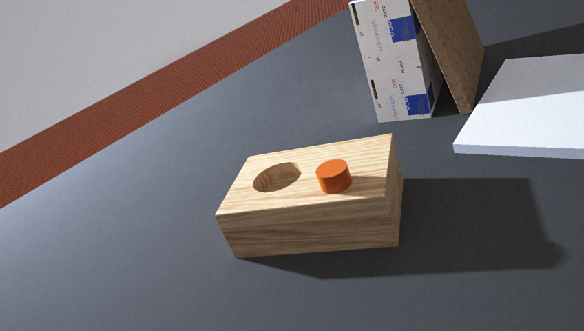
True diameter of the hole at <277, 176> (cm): 3.8 cm
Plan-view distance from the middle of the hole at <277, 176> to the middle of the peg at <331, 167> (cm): 5.2 cm
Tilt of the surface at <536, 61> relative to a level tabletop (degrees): 0°
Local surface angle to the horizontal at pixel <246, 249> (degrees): 90°
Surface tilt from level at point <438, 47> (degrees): 90°
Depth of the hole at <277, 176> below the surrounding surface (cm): 1.4 cm
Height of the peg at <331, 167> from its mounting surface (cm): 1.3 cm
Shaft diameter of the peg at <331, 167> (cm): 2.1 cm
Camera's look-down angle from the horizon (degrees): 28°
